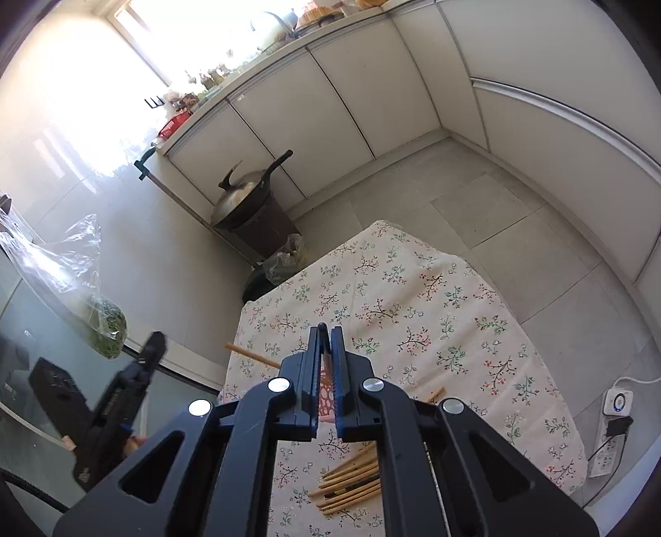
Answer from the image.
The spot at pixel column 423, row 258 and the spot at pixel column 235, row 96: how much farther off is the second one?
37.2 centimeters
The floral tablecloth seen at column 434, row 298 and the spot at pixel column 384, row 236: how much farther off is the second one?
14.1 centimeters
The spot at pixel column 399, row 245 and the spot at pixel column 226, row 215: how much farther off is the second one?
38.6 centimeters
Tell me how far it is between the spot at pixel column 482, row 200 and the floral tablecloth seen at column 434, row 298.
62.8 centimeters
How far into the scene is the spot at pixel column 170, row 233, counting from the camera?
83.6 centimeters
